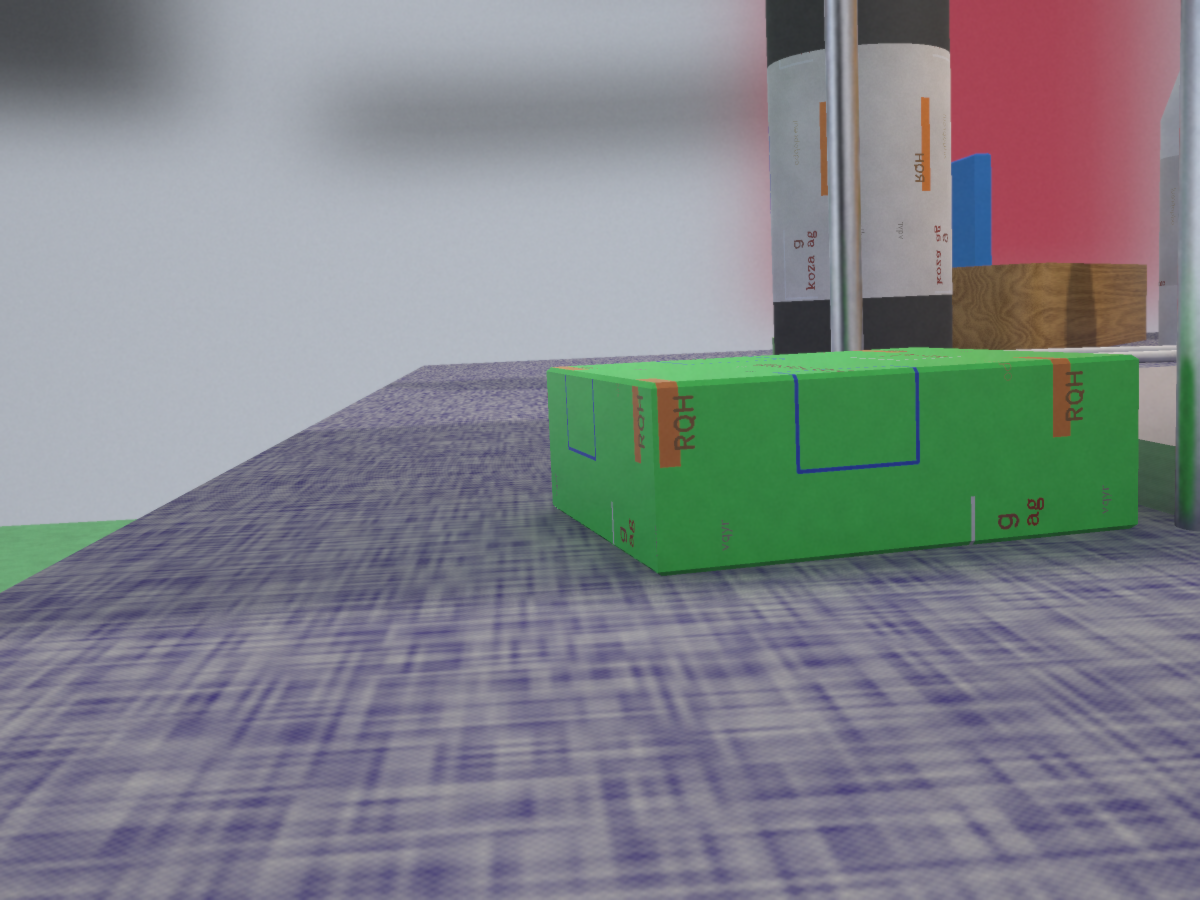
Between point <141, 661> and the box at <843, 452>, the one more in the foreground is point <141, 661>.
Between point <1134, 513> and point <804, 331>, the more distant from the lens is point <804, 331>.
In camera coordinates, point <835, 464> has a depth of 18.1 cm.
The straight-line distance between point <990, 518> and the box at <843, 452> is 2.8 cm.
